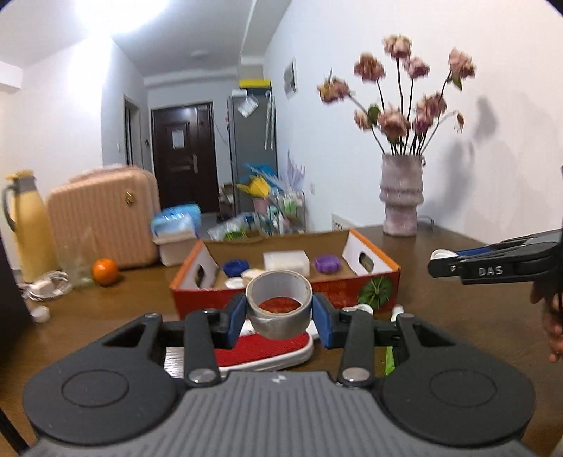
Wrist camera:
[INFO] point (386, 284) depth value (feet): 1
[INFO] depth reading for point (327, 219) (feet): 6
[INFO] point (144, 156) distance from lens (feet): 13
[INFO] farther from lens, point (244, 49) or point (125, 282): point (244, 49)
